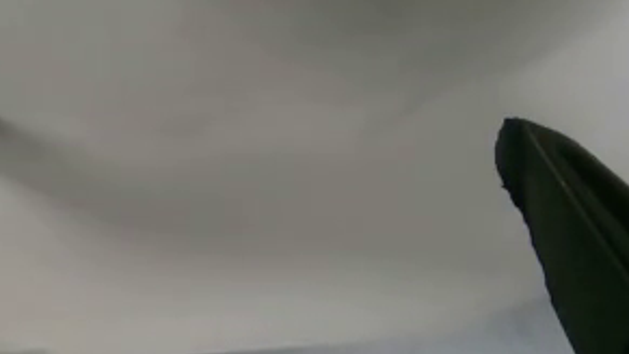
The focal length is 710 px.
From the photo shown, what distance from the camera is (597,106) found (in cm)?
23.9

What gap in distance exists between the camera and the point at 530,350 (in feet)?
2.390

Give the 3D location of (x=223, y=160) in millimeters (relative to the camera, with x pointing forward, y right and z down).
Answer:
(221, -29, -5)

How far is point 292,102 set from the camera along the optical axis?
0.196 meters

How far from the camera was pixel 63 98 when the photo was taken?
6.42 inches

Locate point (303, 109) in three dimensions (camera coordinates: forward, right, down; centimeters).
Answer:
(20.1, -0.4, -1.9)

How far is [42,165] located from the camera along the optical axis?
0.637 ft

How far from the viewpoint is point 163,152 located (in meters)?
0.205

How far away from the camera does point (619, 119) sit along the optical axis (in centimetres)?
25.5

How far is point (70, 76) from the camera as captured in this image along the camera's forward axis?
153mm

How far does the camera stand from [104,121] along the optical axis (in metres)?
0.179

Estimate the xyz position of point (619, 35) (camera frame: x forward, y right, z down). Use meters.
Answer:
(0.198, 0.077, -0.037)
